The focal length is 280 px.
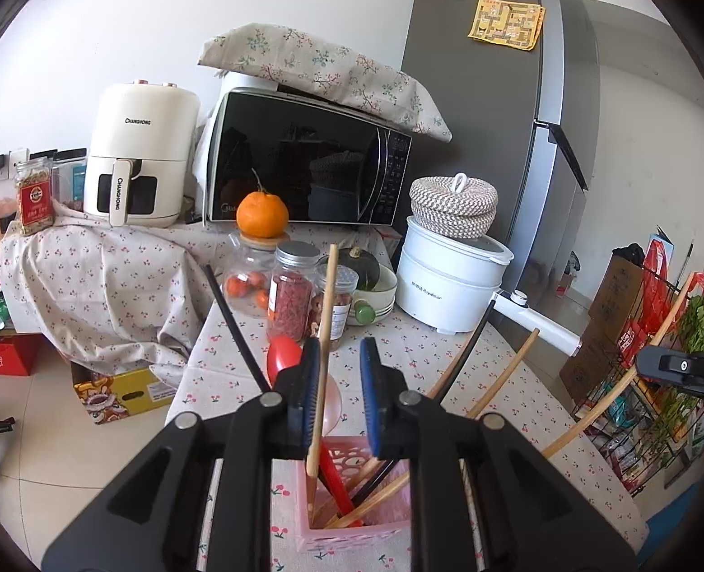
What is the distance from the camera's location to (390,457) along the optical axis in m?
0.07

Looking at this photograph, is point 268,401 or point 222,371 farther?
point 222,371

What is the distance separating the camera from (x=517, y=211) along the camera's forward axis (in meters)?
0.58

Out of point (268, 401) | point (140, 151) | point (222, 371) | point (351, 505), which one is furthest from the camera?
point (140, 151)

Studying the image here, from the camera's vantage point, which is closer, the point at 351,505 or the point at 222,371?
the point at 351,505

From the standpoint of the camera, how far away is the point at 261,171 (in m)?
0.46

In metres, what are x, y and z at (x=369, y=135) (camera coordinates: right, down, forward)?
(0.040, -0.327, 0.543)

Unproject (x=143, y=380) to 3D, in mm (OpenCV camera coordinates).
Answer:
(-443, 209, 446)

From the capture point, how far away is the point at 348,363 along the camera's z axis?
1.283ft

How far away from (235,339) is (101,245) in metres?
0.45

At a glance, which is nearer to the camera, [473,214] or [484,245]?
[473,214]

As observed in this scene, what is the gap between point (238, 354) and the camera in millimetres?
348

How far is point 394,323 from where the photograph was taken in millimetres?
518

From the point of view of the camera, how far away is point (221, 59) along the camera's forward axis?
27.3cm

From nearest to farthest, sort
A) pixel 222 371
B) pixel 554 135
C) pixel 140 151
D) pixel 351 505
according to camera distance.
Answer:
pixel 351 505
pixel 222 371
pixel 140 151
pixel 554 135

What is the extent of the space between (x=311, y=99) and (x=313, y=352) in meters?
0.51

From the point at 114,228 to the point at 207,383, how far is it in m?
0.35

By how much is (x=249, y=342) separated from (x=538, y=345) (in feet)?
4.50

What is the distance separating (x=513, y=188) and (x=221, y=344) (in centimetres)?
70.7

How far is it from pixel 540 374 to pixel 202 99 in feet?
5.10

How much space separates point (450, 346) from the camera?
0.48 m

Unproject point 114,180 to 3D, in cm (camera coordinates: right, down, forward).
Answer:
(-38.5, -16.9, 30.2)

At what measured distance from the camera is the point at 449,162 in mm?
716
